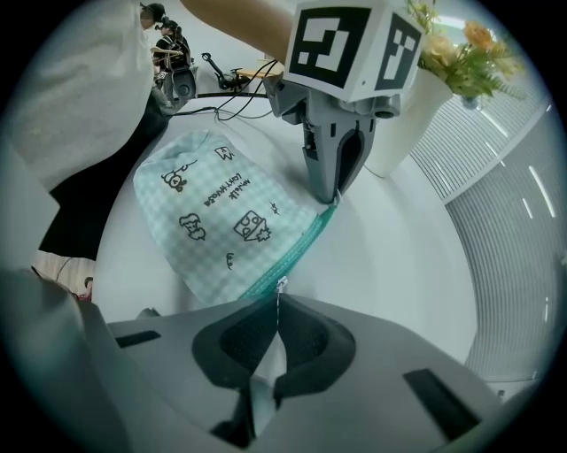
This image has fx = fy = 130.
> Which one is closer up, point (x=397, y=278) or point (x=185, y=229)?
Point (x=185, y=229)
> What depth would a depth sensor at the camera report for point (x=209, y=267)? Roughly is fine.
About 10 centimeters
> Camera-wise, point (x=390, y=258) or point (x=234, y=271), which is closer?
Point (x=234, y=271)
